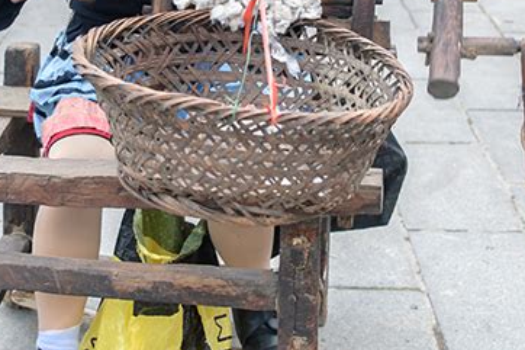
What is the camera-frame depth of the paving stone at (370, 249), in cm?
305.1
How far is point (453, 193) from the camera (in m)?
3.453
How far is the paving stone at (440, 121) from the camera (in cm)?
398.8
